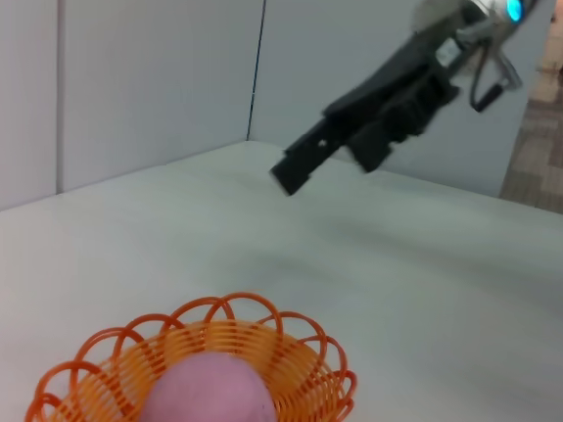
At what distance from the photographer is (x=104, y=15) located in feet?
2.06

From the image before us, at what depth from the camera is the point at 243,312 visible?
18.32 inches

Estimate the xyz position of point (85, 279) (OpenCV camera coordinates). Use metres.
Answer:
(-0.159, 0.056, 0.487)

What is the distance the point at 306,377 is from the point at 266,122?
693mm

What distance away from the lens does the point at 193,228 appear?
0.61m

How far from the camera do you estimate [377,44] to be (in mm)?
899

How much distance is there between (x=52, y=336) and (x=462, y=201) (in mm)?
595

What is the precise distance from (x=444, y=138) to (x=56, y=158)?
555mm

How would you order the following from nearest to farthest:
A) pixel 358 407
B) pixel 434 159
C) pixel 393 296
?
pixel 358 407
pixel 393 296
pixel 434 159

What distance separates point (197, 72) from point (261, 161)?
16.1 cm

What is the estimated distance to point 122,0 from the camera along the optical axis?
2.117ft

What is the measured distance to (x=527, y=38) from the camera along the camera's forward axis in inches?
32.35

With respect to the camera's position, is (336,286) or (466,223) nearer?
(336,286)

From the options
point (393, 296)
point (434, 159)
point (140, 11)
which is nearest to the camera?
point (393, 296)

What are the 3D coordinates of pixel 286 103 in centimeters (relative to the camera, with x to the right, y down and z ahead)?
(0.8, -17.7, 97.7)

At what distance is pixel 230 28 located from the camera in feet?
2.82

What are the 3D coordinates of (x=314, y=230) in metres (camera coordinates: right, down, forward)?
(0.037, 0.022, 0.653)

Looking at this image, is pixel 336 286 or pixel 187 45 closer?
pixel 336 286

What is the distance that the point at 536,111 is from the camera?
12.722 ft

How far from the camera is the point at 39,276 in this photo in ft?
1.58

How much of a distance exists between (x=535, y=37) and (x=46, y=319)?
0.72 metres

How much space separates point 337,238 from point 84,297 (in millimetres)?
280
